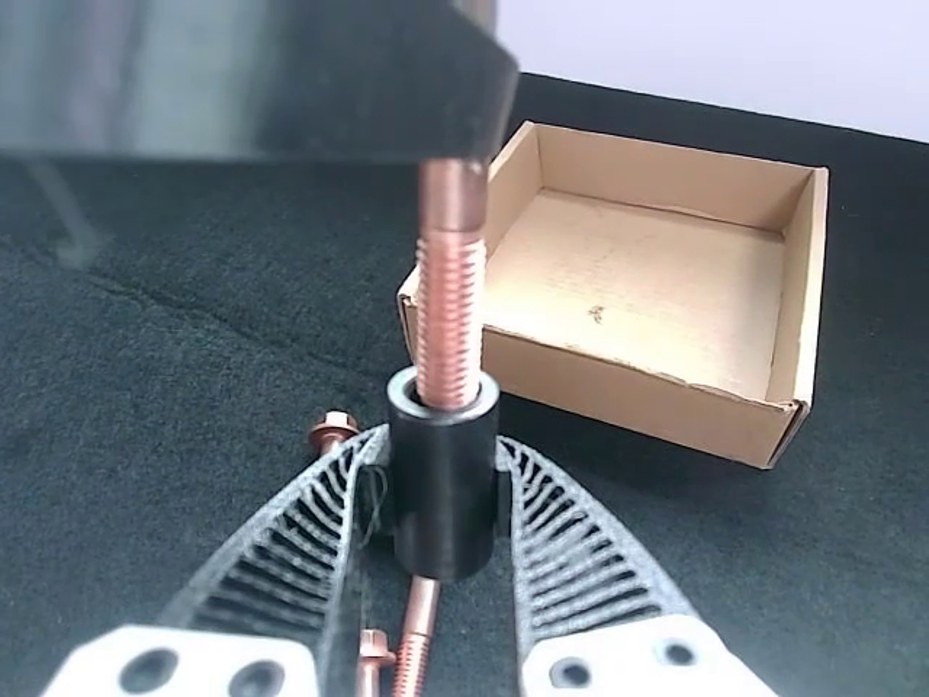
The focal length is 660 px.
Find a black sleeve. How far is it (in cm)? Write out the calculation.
Pixel: (440, 488)
Edge pixels: (388, 474), (497, 479)
Size in the image = sqrt((497 - 388)^2 + (479 - 474)^2) = 109 px
Physical size: about 2.0 cm
Distance from the camera = focal length * physical size / size in the image = 660 * 2.0 / 109 = 12.1 cm
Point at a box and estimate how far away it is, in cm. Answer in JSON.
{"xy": [801, 275], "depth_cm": 28.0}
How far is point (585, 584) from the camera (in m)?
0.091
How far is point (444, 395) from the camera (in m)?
0.111
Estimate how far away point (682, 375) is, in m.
0.286
